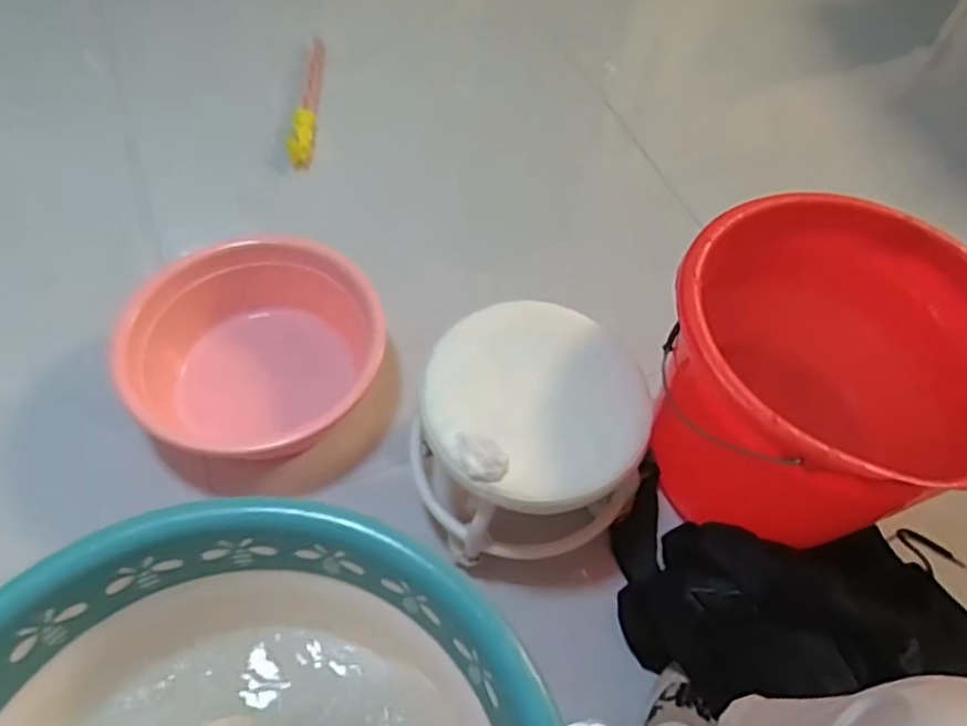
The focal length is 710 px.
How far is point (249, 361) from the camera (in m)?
0.79
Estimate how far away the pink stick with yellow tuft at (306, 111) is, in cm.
124.8
